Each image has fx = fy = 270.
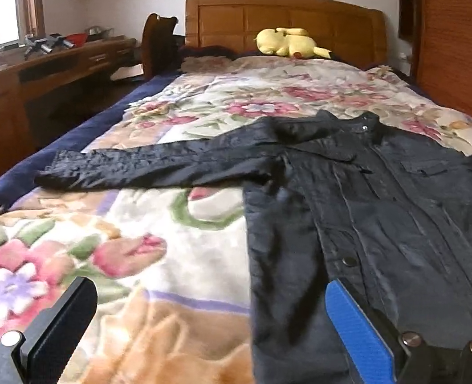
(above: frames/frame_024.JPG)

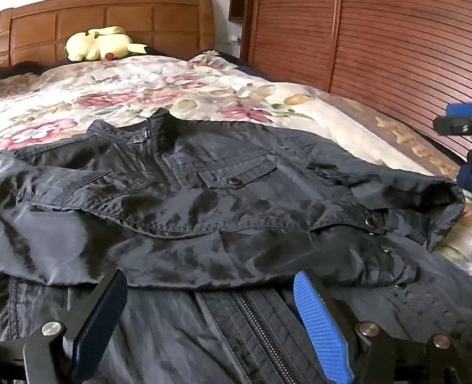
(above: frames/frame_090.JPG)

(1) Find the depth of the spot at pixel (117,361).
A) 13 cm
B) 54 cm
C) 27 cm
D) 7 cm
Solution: A
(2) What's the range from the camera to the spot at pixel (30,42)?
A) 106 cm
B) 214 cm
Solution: A
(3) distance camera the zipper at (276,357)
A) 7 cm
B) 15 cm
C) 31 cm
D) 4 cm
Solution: B
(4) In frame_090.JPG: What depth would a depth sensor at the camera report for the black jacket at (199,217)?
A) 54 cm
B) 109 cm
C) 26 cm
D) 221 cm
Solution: C
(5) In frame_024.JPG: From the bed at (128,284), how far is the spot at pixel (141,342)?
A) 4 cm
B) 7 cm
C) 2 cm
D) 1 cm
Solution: B
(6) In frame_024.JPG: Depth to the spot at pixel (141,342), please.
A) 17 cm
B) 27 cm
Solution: A
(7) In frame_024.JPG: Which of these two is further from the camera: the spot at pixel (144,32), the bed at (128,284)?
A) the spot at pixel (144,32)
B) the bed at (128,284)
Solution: A
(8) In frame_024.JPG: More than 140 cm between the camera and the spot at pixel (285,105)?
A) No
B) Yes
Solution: A
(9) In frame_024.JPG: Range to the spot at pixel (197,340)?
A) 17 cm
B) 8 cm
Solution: A
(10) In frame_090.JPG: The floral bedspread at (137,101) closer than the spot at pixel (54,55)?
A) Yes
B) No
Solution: A
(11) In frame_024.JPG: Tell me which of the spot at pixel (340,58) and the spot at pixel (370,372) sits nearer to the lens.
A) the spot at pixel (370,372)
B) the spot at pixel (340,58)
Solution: A
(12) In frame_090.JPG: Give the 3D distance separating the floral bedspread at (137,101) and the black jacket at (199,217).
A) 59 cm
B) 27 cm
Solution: A
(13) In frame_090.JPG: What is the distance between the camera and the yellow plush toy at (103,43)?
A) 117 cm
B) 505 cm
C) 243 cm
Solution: A
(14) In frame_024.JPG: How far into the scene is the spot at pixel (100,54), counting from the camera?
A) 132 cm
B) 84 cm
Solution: A
